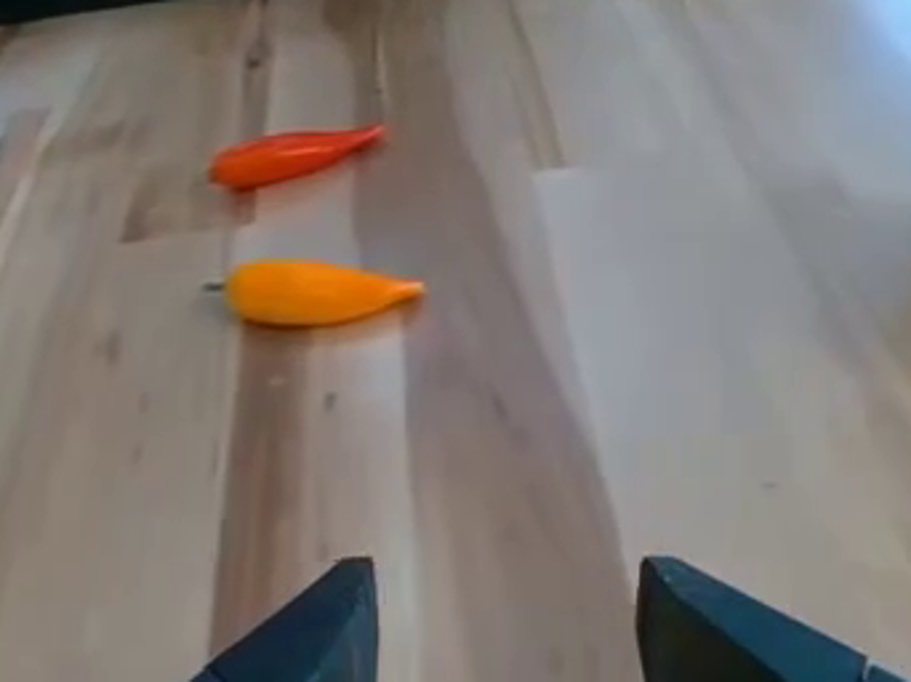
To face the small orange pepper seen at (x=281, y=294) head-on, the arm should shift in its camera frame up.
To face the small orange-red pepper seen at (x=270, y=161) head-on, the hand should translate 7 cm to the left and 4 cm up.
Moving straight along its axis, the tool tip reaches the level of the small orange-red pepper seen at (x=270, y=161) after 20 cm.
The arm's lateral step to align the jaws with the small orange pepper seen at (x=281, y=294) is 5 cm to the left.
